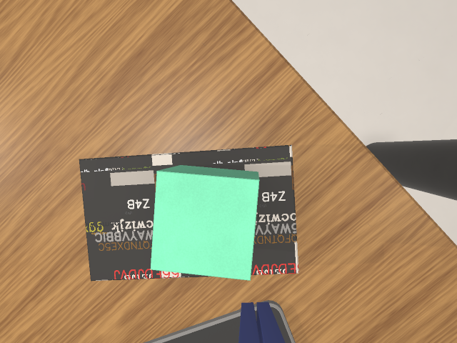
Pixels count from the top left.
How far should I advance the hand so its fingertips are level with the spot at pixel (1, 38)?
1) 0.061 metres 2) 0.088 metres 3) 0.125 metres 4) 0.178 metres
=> 4
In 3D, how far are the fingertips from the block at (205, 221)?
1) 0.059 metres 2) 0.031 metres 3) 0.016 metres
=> 1
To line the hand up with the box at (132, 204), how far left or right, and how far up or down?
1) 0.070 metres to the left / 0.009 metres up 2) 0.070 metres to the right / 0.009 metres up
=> 1
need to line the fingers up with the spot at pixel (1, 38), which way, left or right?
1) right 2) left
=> 2
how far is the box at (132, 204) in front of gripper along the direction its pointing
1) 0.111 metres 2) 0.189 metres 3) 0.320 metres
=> 1
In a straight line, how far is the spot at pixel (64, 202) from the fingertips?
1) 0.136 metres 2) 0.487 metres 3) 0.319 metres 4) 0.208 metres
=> 4
